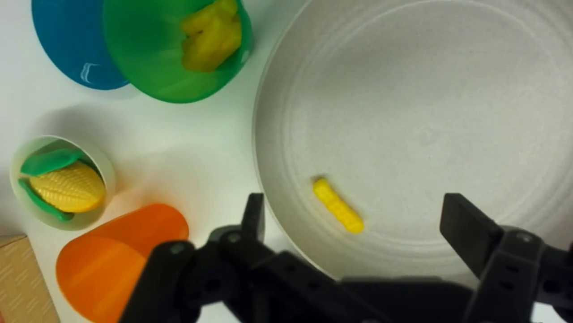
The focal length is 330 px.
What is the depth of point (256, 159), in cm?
23.1
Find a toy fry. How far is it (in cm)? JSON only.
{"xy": [339, 206], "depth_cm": 25.6}
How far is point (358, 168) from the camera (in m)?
0.26
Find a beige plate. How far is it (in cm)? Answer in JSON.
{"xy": [425, 98], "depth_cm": 23.5}
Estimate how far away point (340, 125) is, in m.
0.25
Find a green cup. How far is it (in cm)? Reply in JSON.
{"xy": [143, 58], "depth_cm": 19.7}
